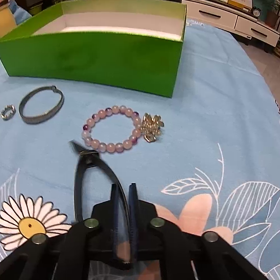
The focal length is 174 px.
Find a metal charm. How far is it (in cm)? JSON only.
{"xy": [151, 128], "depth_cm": 15.2}
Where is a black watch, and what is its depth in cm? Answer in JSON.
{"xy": [82, 175], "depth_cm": 14.2}
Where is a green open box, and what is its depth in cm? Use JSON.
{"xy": [99, 48], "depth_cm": 16.0}
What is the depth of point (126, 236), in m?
0.116
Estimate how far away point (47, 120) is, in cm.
17.7
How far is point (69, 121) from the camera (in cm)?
17.5
